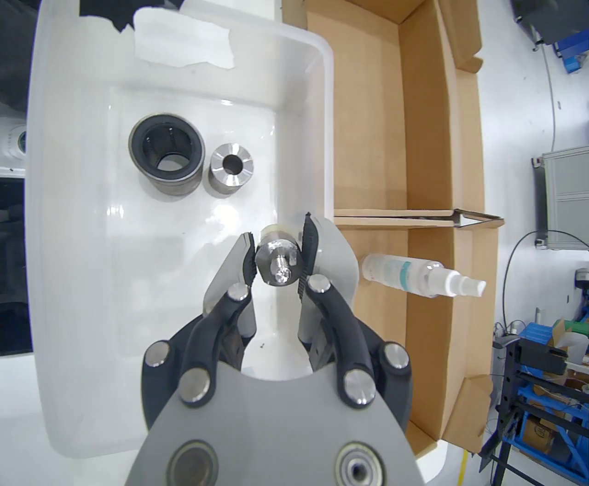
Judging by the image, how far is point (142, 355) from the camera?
0.715ft

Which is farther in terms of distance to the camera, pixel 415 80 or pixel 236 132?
pixel 415 80

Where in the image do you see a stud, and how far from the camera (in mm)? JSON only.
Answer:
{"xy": [271, 255], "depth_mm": 110}

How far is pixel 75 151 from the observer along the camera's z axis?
0.614 feet

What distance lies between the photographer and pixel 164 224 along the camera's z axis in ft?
0.729

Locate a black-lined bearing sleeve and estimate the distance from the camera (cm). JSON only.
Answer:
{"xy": [166, 153], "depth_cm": 21.4}

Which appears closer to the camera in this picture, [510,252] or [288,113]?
[288,113]

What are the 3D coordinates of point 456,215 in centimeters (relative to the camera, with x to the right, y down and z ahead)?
(22.8, -2.5, 28.7)

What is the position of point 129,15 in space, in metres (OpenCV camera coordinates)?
(-0.108, -0.150, 0.137)

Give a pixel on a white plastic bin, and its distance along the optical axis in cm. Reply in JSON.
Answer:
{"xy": [322, 138], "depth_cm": 18.1}

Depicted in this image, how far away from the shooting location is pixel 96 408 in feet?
0.656

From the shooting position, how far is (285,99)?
0.241 meters

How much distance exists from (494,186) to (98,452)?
240.9 centimetres

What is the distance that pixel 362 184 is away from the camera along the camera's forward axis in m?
0.309

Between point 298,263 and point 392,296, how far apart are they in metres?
0.285

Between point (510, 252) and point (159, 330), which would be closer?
point (159, 330)

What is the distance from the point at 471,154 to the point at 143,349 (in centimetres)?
64.2

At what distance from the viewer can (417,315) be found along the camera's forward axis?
1.092 ft

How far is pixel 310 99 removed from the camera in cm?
19.8

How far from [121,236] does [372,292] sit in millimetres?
318

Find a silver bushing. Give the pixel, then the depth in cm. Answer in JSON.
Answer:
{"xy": [231, 168], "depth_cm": 20.8}
